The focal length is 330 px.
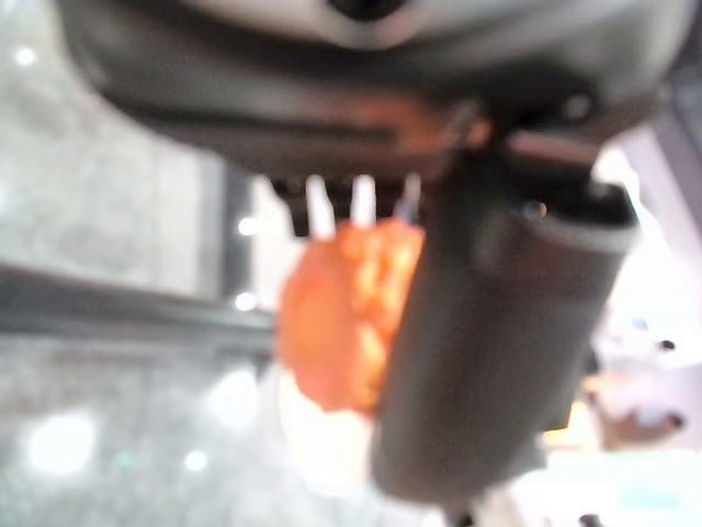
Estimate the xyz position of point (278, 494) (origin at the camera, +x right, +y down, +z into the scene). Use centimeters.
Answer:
(-19.1, 46.7, 71.2)

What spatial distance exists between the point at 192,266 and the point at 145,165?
0.207m

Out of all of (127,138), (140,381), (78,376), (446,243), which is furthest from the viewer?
(127,138)

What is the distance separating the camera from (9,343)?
0.205 metres

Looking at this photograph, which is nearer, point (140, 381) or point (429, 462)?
point (429, 462)

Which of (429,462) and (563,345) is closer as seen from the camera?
(563,345)

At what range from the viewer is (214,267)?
0.709 meters

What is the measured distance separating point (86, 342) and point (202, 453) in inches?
18.06

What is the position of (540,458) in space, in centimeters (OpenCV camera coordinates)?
(7.2, 7.5, 13.8)

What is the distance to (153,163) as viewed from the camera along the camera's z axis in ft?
2.133

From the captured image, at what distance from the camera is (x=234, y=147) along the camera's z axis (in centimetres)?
6.4

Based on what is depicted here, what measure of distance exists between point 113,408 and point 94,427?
0.104ft

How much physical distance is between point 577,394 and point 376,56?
0.504 feet

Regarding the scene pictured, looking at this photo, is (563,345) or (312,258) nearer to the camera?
(563,345)

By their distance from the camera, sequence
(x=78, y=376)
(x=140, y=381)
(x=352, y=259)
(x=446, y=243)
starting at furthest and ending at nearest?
(x=140, y=381), (x=78, y=376), (x=352, y=259), (x=446, y=243)

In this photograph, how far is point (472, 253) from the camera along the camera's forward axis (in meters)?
0.063

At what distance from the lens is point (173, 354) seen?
0.593 m

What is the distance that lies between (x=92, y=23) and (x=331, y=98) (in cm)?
3.0

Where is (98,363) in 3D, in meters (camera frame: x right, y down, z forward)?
(-0.402, 0.131, 0.496)

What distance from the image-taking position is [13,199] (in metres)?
0.456

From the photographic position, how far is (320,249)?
179mm

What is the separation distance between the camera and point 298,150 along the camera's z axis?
0.213 feet

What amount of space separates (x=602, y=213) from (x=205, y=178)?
82.1 cm
